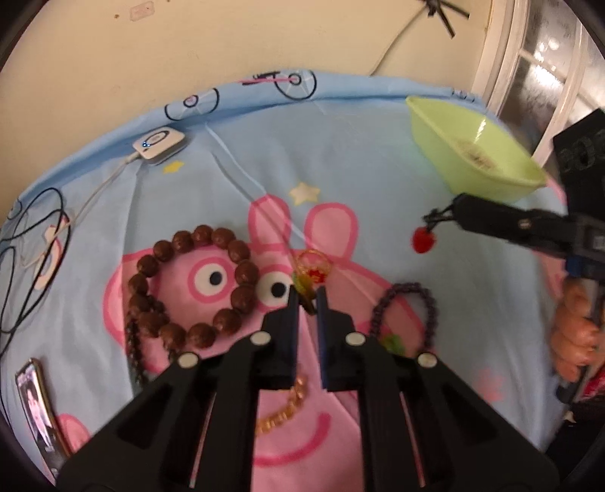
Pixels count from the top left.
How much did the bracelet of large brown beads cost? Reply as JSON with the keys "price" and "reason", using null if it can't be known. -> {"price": null, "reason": "The photo doesn't show what the bracelet cost."}
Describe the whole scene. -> A blue sheet with a large pink cartoon face is spread out, with beaded bracelets, a phone, cables, a small white device and a light green basin on it. A black two-jawed gripper reaches in from the bottom, and a hand at the right holds another black device with a red item hanging from its tip. A cream wall and a window with glass panes are behind.
depth check: the white charger located at (158, 146) vs the red charm located at (424, 240), which is farther -> white charger
How far off is pixel (316, 350) from the red charm located at (424, 240)? Measure in inches. Digits only. -> 3.6
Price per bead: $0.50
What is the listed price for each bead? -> $0.50 per bead
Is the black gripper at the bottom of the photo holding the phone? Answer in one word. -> No
How far back from the lens is pixel (327, 370)? Measure in inches. Digits only. -> 2.7
